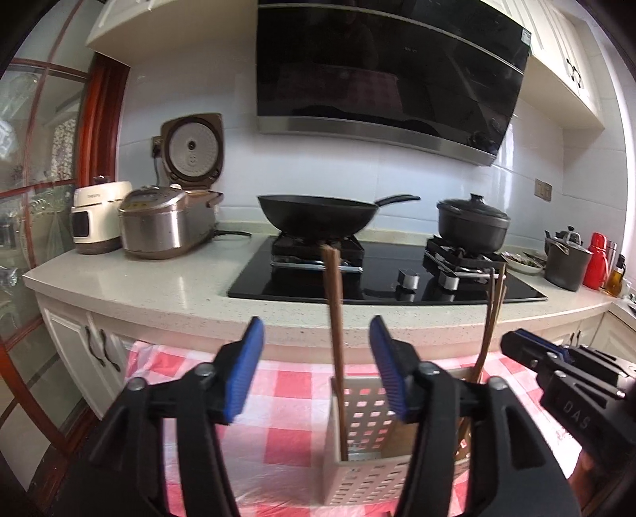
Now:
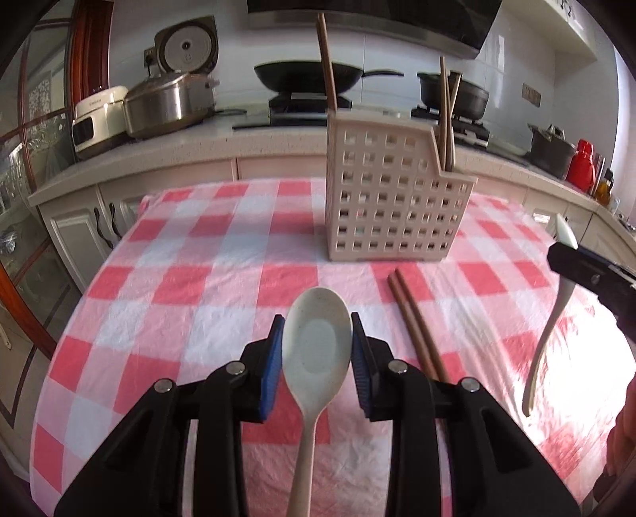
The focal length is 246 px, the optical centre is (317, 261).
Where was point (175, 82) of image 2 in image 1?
[173, 203]
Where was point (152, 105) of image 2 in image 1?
[148, 227]
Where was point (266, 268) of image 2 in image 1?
[261, 508]
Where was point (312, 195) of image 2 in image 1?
[312, 398]
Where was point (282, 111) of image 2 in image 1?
[284, 260]
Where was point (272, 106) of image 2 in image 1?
[274, 251]
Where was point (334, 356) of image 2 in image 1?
out of view
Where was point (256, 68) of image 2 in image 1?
[260, 199]
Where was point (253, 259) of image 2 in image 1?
[248, 495]
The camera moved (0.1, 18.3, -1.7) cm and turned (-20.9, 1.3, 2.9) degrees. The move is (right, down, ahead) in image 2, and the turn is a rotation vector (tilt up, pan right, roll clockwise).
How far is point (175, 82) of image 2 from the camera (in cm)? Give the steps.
Same point in image 1: (173, 203)
Lens distortion: too large to triangulate
Estimated depth ≈ 44.6 cm
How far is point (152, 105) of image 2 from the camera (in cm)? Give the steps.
Same point in image 1: (148, 227)
Lens distortion: too large to triangulate
Estimated depth ≈ 45.1 cm
